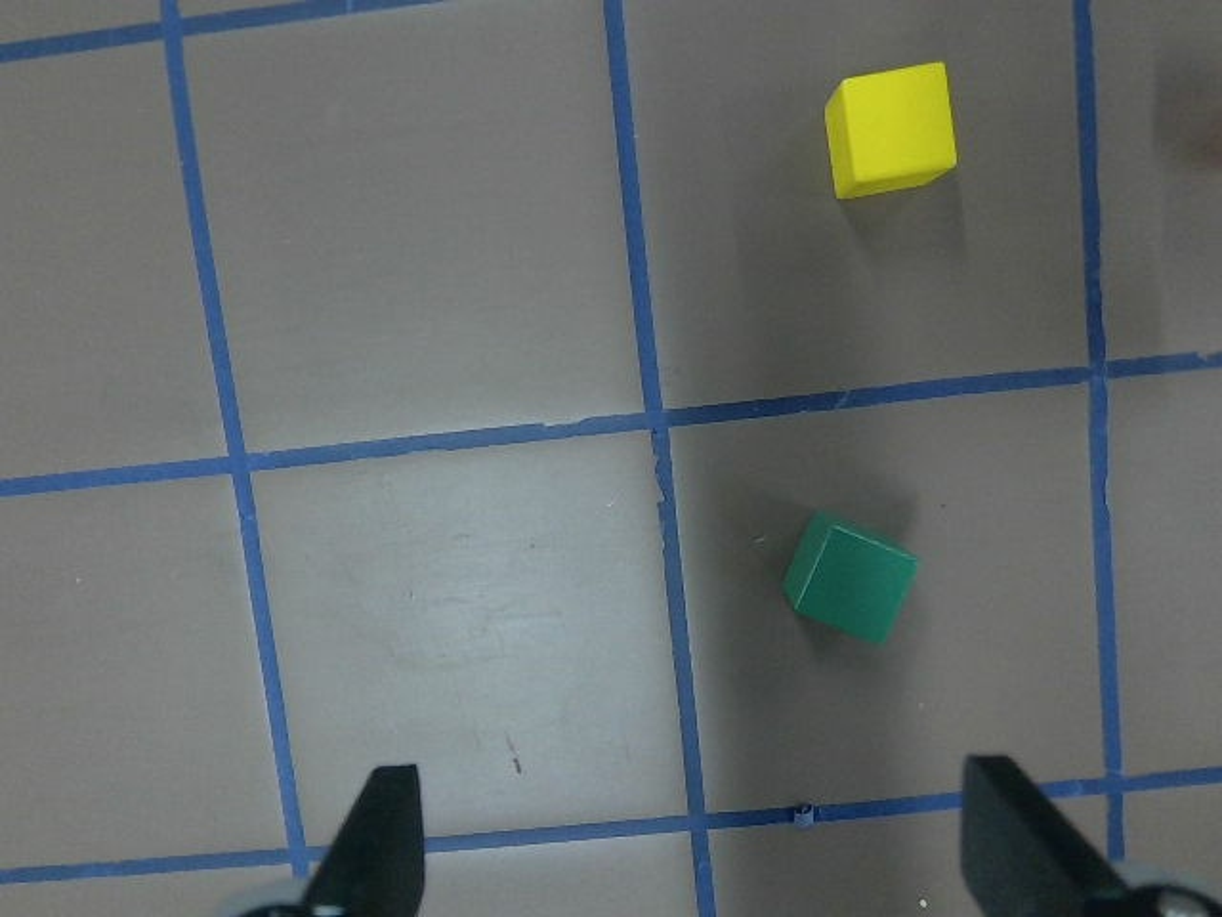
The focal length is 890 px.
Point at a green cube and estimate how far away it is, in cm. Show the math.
Pixel: (850, 577)
Edges: (794, 554), (902, 603)
Apparent size = sqrt((902 - 794)^2 + (603 - 554)^2) = 119 px
Physical size ≈ 6.0 cm
Depth = focal length * physical size / apparent size = 890 * 6.0 / 119 = 44.9 cm
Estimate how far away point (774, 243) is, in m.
0.48
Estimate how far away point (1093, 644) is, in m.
0.50
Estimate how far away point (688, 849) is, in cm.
52.4
